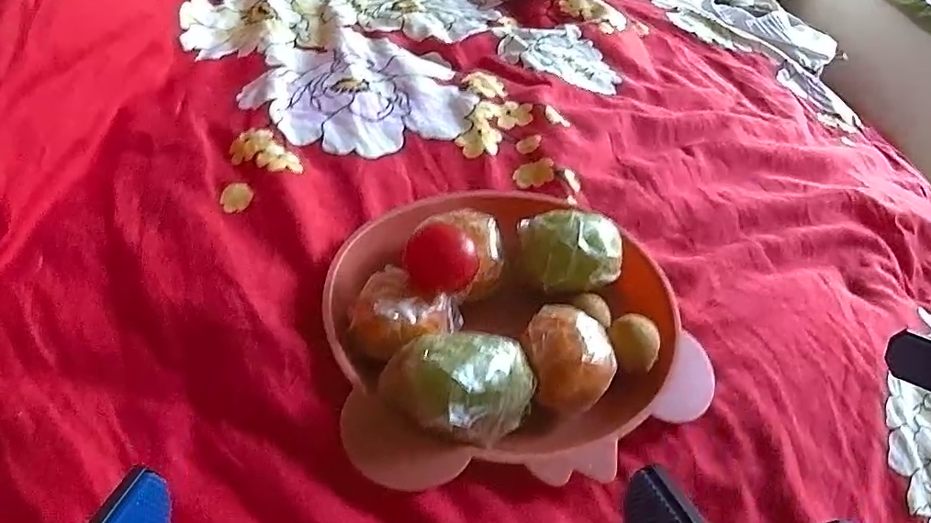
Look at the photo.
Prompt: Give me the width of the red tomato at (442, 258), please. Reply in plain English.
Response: Close to 29 mm.

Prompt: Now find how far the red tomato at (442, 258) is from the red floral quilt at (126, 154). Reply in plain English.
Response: I'd say 199 mm.

